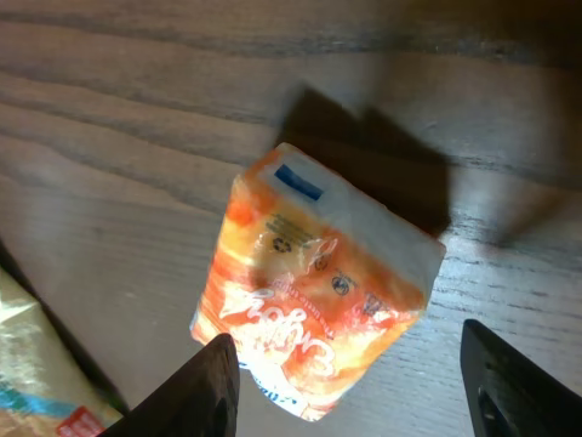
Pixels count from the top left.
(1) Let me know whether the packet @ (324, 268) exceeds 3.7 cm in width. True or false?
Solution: true
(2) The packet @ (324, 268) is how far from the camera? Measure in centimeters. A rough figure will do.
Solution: 9 cm
